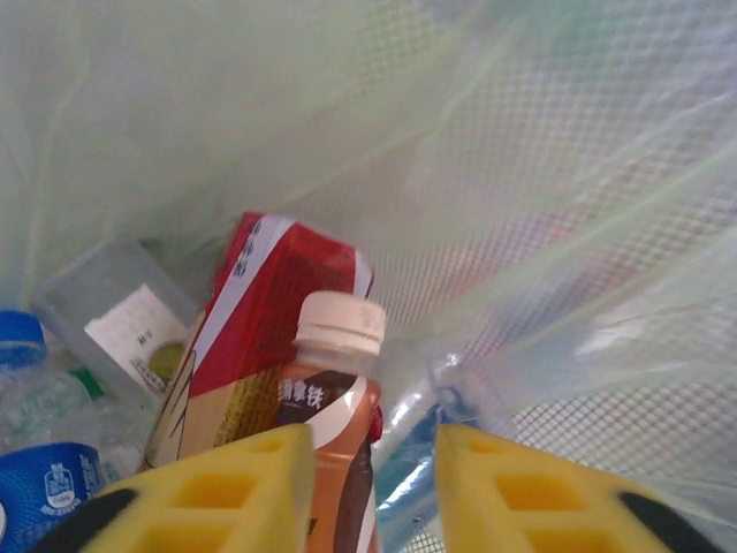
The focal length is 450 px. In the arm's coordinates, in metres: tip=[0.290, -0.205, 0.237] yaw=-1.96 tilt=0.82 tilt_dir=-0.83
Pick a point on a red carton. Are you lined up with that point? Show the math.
Red carton: at (259, 334)
Spot straight below the gripper: (297, 400)
Gap right in the picture ≈ -0.010 m
Gap up in the picture ≈ 0.023 m
Picture right, in the arm's axes = (cos(yaw), sin(yaw)) = (cos(-1.96), sin(-1.96)) = (-0.379, -0.925)
Picture up, in the arm's axes = (-sin(yaw), cos(yaw)) = (0.925, -0.379)
Move = gap right · picture right + gap up · picture up = -0.010 · (-0.379, -0.925) + 0.023 · (0.925, -0.379) = (0.025, 0.001) m
New position = tip + move = (0.290, -0.205) + (0.025, 0.001) = (0.315, -0.204) m
Distance to move = √(0.025² + 0.001²) = 0.025 m
Lined up (within 0.02 m)? 0.025 ≥ 0.02, so no
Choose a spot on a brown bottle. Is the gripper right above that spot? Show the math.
Brown bottle: at (336, 380)
Spot straight below the gripper: (297, 400)
Gap right in the picture ≈ 0.011 m
Gap up in the picture ≈ 0.007 m
Picture right, in the arm's axes = (cos(yaw), sin(yaw)) = (cos(-1.96), sin(-1.96)) = (-0.379, -0.925)
Picture up, in the arm's axes = (-sin(yaw), cos(yaw)) = (0.925, -0.379)
Move = gap right · picture right + gap up · picture up = 0.011 · (-0.379, -0.925) + 0.007 · (0.925, -0.379) = (0.002, -0.013) m
New position = tip + move = (0.290, -0.205) + (0.002, -0.013) = (0.292, -0.218) m
Distance to move = √(0.002² + (-0.013)²) = 0.013 m
Lined up (within 0.02 m)? 0.013 < 0.02, so yes
